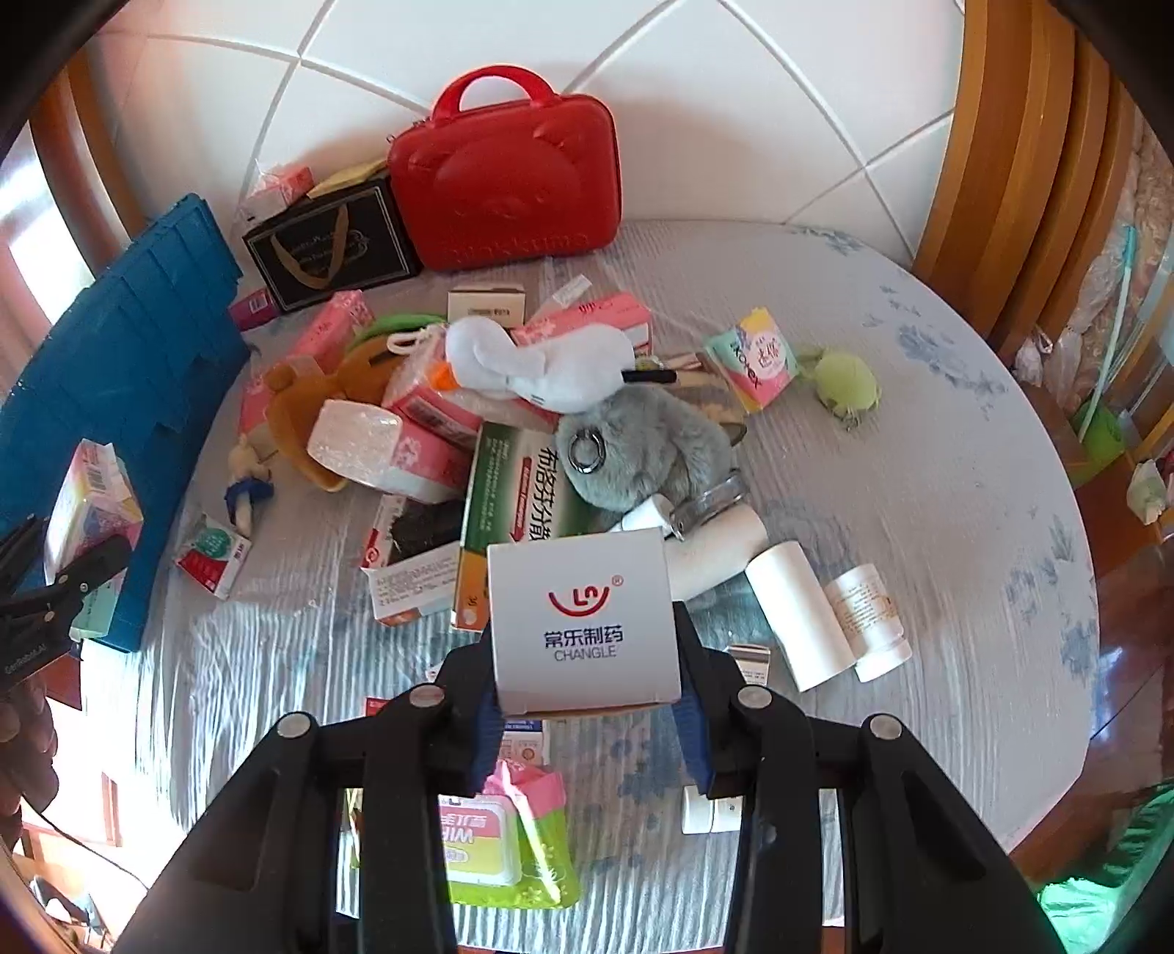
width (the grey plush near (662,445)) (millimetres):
102
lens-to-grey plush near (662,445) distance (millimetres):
288
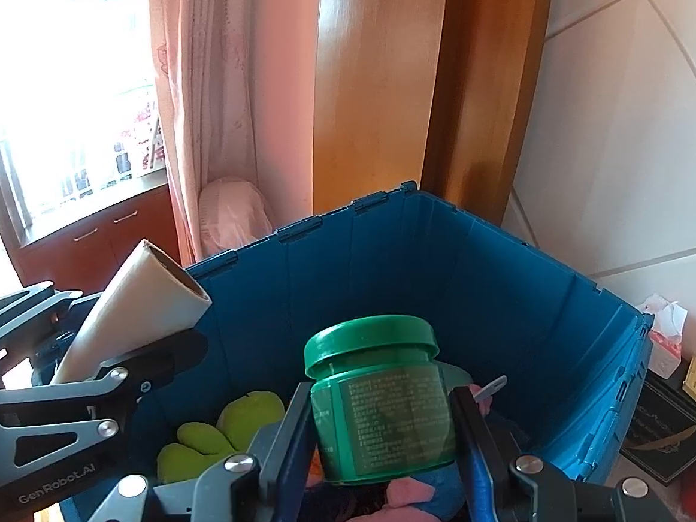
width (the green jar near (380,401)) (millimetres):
37
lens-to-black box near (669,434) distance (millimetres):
445
